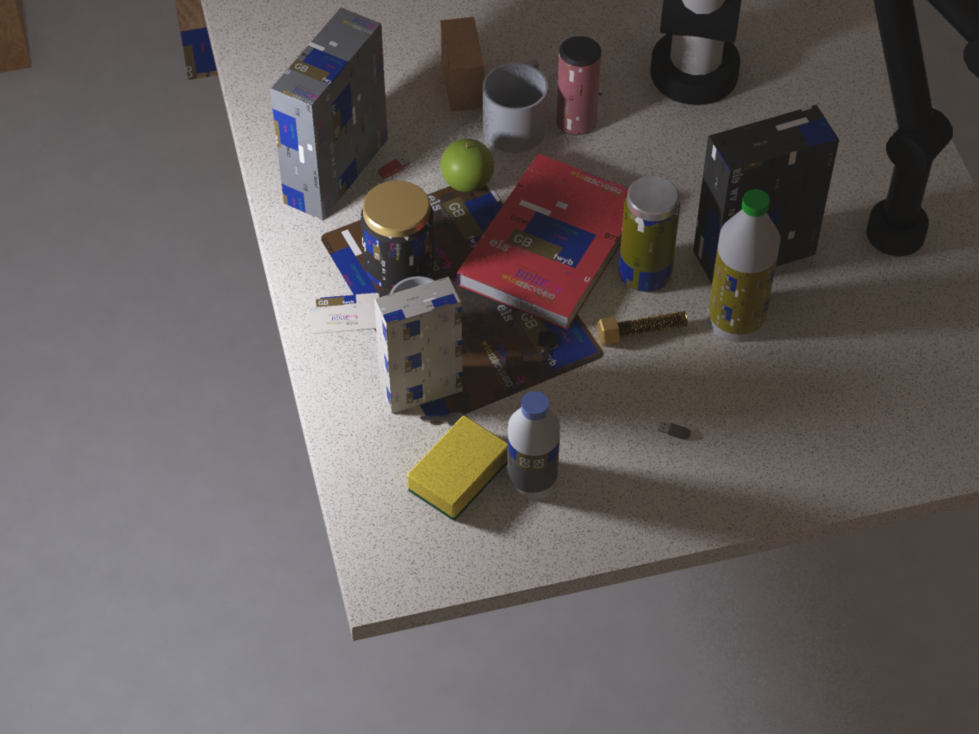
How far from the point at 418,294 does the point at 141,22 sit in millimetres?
1787

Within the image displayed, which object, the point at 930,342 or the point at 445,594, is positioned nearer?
the point at 445,594

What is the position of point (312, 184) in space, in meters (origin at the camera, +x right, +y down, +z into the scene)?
(-0.219, -0.225, 2.506)

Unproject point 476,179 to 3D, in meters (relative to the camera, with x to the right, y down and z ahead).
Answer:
(-0.017, -0.236, 2.541)

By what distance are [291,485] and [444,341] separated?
99.3 cm

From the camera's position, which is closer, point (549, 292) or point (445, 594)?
point (445, 594)

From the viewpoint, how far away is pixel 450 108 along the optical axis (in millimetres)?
2660

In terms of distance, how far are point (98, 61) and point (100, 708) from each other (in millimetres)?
1345

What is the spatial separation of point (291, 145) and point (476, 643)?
3.085 ft

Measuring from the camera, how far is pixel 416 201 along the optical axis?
2.421 metres

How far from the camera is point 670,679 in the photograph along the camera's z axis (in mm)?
3033

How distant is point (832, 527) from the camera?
229.4 centimetres

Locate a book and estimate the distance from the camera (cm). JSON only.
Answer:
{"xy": [548, 242], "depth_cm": 250.1}

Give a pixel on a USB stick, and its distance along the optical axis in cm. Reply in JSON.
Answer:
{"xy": [393, 167], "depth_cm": 259.7}

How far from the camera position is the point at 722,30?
101.25 inches

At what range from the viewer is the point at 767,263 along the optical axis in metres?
2.331

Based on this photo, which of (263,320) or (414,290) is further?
(263,320)

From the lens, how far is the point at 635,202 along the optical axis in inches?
93.56

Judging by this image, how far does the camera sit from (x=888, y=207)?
2487mm
